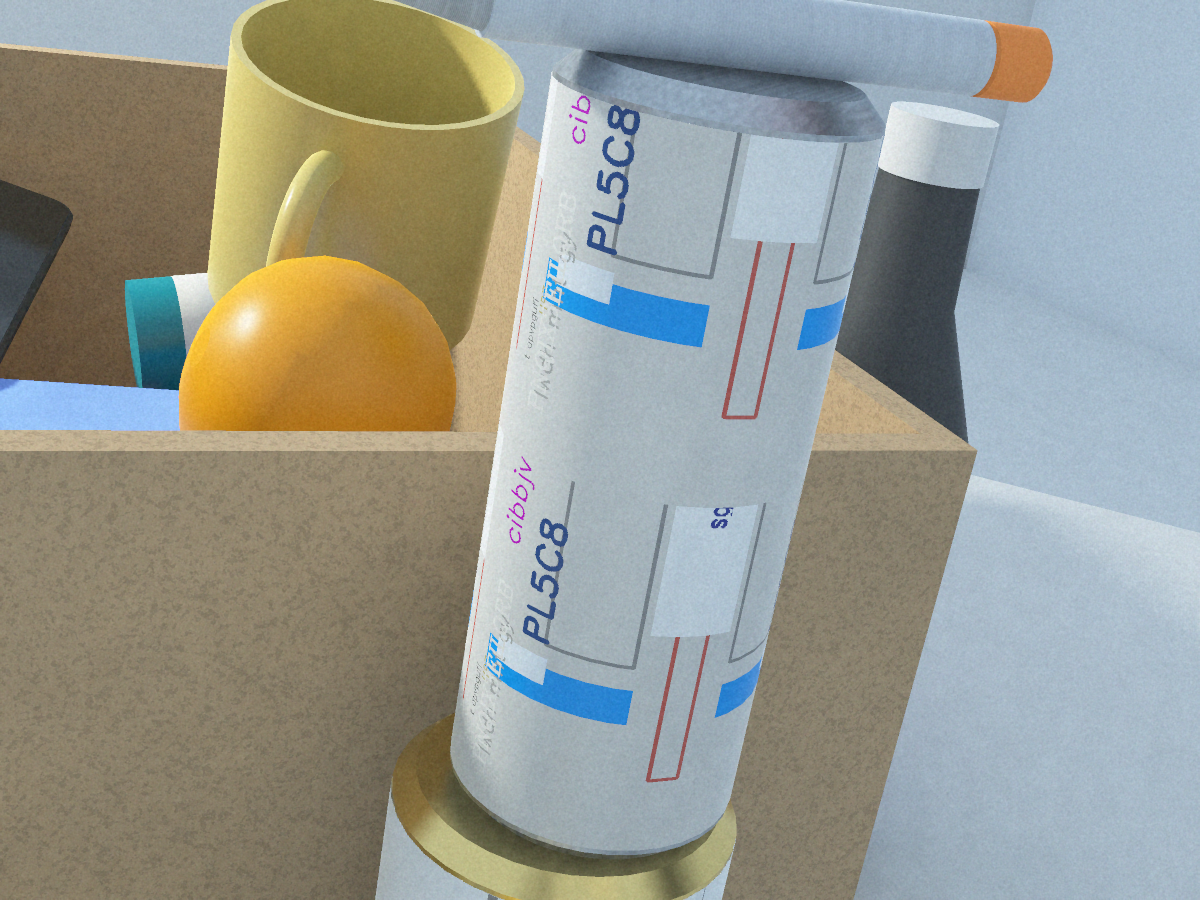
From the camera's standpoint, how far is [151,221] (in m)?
0.654

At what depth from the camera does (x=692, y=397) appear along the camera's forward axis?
0.769ft

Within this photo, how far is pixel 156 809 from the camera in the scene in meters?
0.314

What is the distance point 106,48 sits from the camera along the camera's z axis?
277.4 cm

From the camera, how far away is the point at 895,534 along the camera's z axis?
358 mm

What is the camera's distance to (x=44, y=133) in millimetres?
624

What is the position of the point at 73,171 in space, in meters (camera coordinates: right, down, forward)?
(-0.216, -0.114, 0.634)

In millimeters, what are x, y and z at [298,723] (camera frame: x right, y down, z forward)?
(-62, 56, 318)

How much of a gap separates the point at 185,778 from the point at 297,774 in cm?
2.3

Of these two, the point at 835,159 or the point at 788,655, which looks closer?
the point at 835,159

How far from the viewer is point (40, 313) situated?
25.70 inches

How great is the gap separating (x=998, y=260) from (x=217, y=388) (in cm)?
398.4

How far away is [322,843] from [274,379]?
0.109 meters

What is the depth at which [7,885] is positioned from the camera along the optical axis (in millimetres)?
308

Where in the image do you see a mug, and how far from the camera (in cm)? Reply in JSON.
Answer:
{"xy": [361, 166], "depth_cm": 45.4}

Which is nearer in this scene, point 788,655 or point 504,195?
point 788,655

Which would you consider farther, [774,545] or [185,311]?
[185,311]

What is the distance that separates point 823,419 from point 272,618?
0.160m
